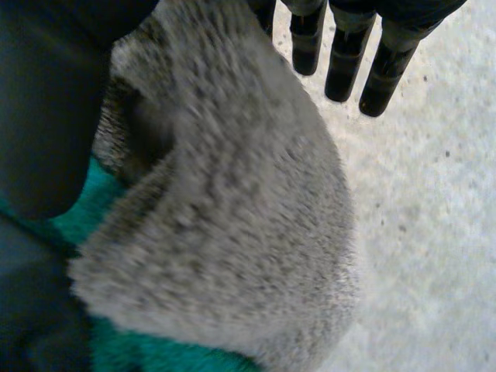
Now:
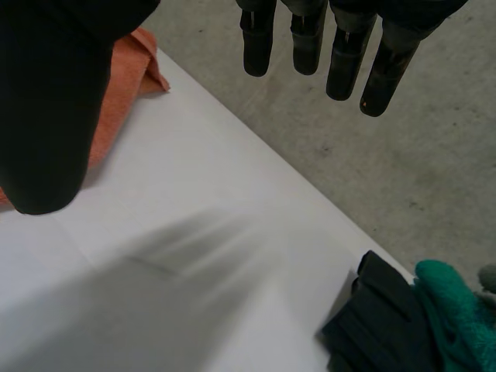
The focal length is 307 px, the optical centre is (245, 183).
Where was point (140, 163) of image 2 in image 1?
out of view
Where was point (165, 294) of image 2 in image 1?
out of view
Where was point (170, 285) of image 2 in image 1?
out of view
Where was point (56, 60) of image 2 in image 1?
on the gripper
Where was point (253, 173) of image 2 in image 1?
out of view
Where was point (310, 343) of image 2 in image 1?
out of view
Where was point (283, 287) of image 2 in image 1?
out of view
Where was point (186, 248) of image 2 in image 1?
out of view
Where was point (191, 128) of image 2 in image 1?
out of view
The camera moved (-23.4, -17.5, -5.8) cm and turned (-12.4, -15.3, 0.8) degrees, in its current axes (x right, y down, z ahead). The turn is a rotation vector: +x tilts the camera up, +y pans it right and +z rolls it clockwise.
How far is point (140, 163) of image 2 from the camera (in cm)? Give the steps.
Match in image 1: out of view, so can't triangulate
Depth by eye ≈ 31.0 cm
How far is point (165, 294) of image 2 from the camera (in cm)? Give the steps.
Match in image 1: out of view, so can't triangulate
Depth by eye ≈ 20.8 cm
